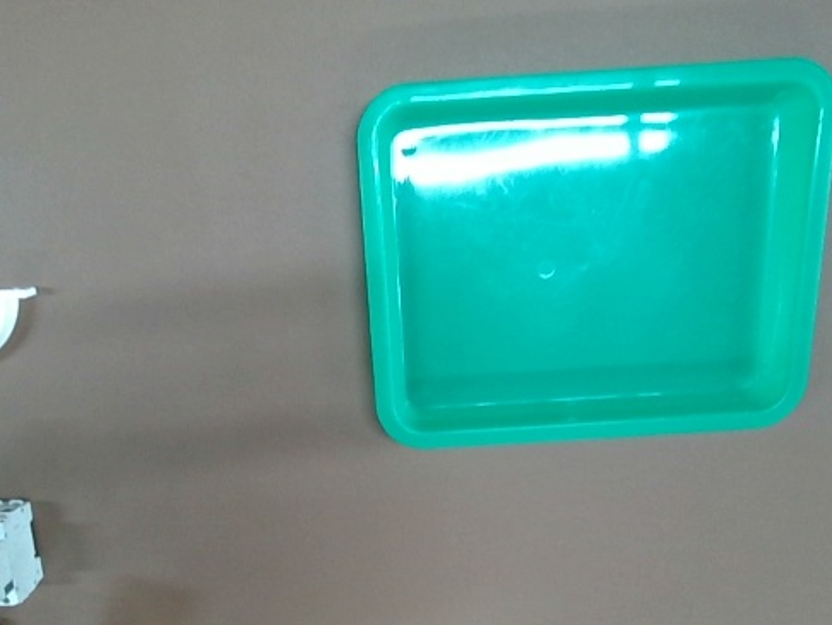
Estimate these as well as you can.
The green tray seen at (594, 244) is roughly 334 mm across.
